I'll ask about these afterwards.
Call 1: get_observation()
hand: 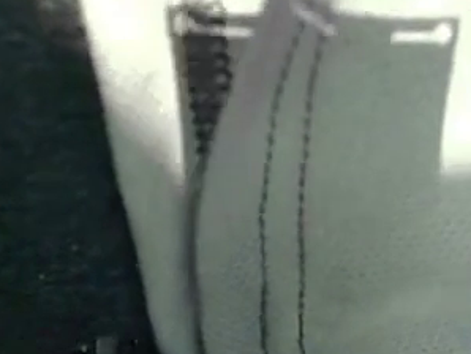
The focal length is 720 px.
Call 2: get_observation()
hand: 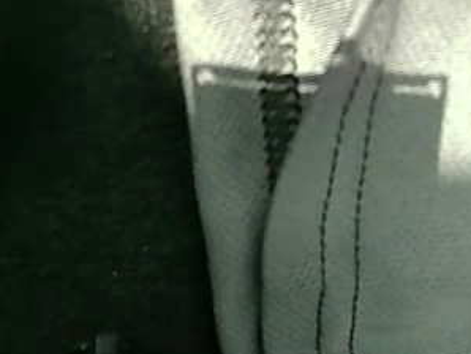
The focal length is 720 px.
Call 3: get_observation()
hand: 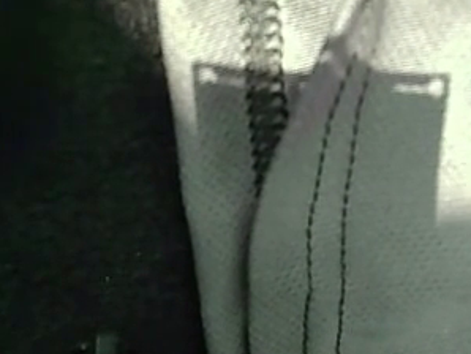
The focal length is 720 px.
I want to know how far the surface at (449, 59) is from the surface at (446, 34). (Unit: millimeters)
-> 4 millimeters
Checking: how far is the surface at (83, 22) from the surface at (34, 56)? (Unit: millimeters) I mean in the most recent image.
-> 9 millimeters
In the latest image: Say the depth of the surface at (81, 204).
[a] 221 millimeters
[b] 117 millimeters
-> b
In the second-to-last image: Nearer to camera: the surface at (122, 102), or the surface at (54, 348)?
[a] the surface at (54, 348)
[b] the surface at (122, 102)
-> b
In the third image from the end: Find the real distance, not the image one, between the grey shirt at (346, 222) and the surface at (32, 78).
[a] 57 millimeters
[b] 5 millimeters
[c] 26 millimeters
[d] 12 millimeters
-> a
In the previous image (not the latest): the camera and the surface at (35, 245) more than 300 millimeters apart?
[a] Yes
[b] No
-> b
